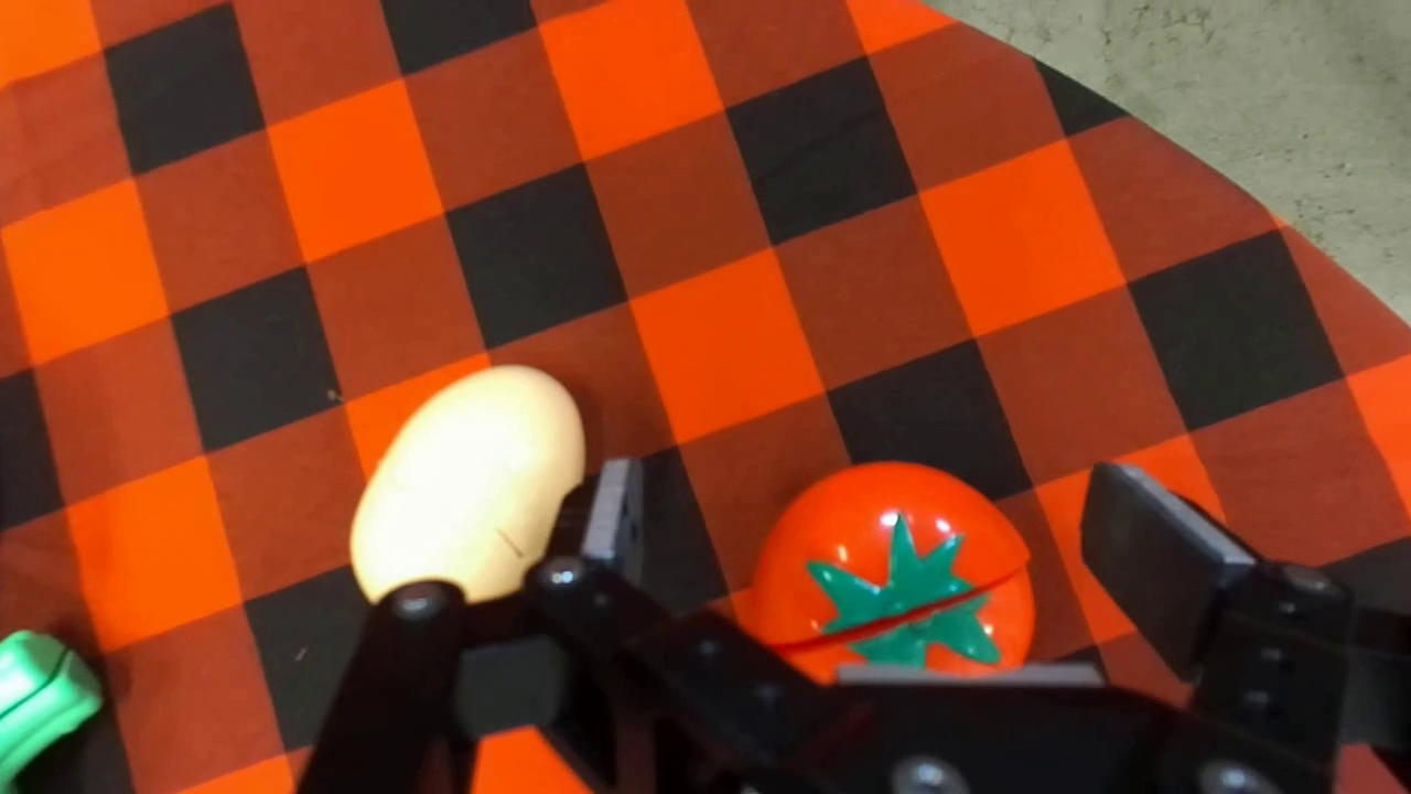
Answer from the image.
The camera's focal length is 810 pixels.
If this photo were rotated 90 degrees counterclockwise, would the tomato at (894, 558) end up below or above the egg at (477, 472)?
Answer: above
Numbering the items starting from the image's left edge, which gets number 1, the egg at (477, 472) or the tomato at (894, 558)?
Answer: the egg
